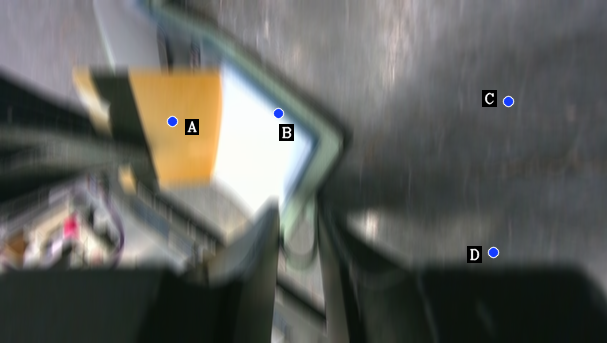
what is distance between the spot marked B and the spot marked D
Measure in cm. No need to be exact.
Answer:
I'd say 9 centimetres.
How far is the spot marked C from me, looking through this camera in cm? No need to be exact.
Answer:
7 centimetres, roughly.
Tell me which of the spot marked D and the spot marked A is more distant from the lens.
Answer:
That would be the spot marked A.
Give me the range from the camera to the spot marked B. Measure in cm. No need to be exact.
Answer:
The depth is 12 centimetres.
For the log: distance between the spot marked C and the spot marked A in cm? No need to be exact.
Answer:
Looks like 13 centimetres.
